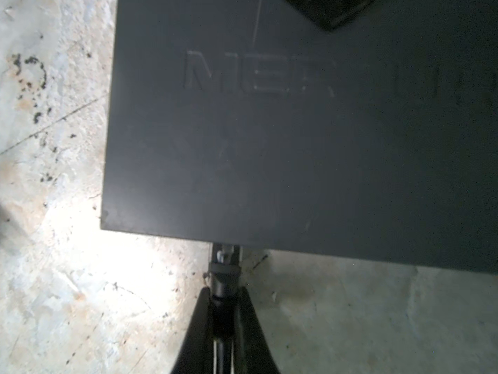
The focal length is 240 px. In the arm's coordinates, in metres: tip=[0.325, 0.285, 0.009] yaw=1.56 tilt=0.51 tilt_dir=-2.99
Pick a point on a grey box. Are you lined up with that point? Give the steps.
Grey box: at (314, 157)
Spot straight below the gripper: (220, 299)
Offset right in the image ≈ 0.032 m
Offset up in the image ≈ 0.051 m
Image right, in the arm's axes = (cos(yaw), sin(yaw)) = (cos(1.56), sin(1.56)) = (0.011, 1.000)
Image up, in the arm's axes = (-sin(yaw), cos(yaw)) = (-1.000, 0.011)
Move = offset right × image right + offset up × image up = 0.032 × (0.011, 1.000) + 0.051 × (-1.000, 0.011) = (-0.051, 0.033) m
Goal = tip + move = (0.325, 0.285) + (-0.051, 0.033) = (0.274, 0.318) m
Distance to move = √((-0.051)² + 0.033²) = 0.061 m
Lined up (within 0.02 m)? 0.061 ≥ 0.02, so no
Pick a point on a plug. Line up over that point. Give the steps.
Plug: at (224, 273)
Spot straight below the gripper: (220, 299)
Offset right in the image ≈ 0.003 m
Offset up in the image ≈ 0.014 m
Image right, in the arm's axes = (cos(yaw), sin(yaw)) = (cos(1.56), sin(1.56)) = (0.011, 1.000)
Image up, in the arm's axes = (-sin(yaw), cos(yaw)) = (-1.000, 0.011)
Move = offset right × image right + offset up × image up = 0.003 × (0.011, 1.000) + 0.014 × (-1.000, 0.011) = (-0.014, 0.003) m
Goal = tip + move = (0.325, 0.285) + (-0.014, 0.003) = (0.311, 0.288) m
Distance to move = √((-0.014)² + 0.003²) = 0.014 m
Lined up before the move (within 0.02 m)? 0.014 < 0.02, so yes
